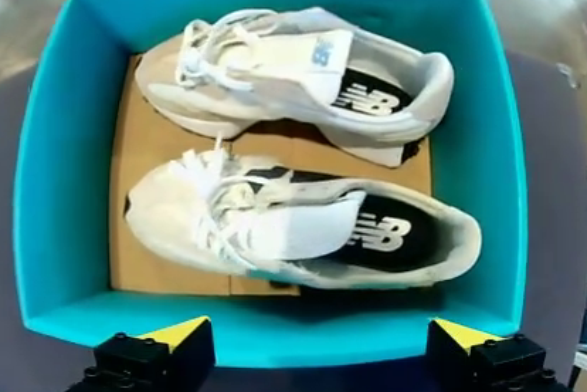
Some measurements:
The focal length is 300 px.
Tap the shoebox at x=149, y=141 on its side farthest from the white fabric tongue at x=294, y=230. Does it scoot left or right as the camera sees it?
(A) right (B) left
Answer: A
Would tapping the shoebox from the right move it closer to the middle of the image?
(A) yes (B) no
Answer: B
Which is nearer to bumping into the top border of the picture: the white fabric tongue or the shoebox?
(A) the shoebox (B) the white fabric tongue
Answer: A
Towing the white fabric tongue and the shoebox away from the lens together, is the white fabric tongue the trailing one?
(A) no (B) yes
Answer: B
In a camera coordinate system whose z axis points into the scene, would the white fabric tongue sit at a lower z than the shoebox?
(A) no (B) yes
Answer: B
